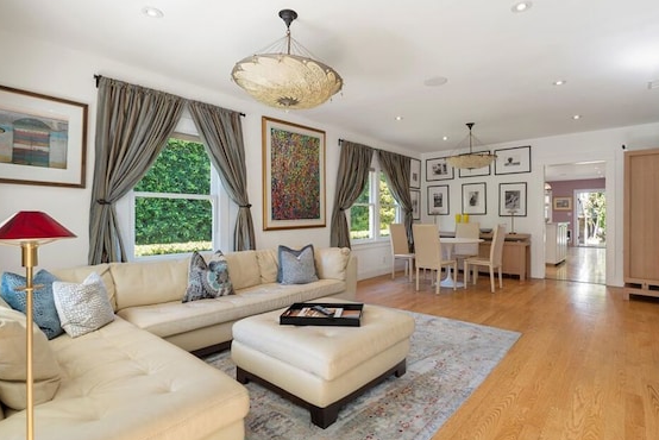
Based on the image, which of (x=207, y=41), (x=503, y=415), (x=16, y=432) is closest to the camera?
(x=16, y=432)

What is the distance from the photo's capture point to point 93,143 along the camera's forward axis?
326 centimetres

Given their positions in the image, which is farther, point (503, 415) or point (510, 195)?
point (510, 195)

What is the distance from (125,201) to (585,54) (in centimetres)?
450

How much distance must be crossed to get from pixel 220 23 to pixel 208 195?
6.57ft

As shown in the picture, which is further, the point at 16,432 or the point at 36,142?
the point at 36,142

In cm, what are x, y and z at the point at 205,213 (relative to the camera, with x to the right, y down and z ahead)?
(-144, -8, 413)

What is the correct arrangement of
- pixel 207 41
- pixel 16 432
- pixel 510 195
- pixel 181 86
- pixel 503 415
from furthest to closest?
pixel 510 195, pixel 181 86, pixel 207 41, pixel 503 415, pixel 16 432

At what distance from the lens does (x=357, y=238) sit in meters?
6.30

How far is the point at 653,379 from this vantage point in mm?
2338

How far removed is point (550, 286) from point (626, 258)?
1.16 meters

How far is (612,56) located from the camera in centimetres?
297

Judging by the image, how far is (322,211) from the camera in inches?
212

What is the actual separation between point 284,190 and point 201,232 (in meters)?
1.25

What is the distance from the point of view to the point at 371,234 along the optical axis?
6.63 meters

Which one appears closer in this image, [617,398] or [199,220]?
[617,398]

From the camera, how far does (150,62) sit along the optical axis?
3364 millimetres

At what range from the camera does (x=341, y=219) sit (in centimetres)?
567

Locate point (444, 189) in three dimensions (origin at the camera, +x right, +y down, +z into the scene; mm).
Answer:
(2531, -669, 7476)

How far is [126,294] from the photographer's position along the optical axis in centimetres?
295

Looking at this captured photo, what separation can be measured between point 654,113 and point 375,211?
173 inches

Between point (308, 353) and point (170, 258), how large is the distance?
249cm

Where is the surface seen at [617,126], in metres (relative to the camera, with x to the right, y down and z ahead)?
(4.65, -1.50, 5.32)
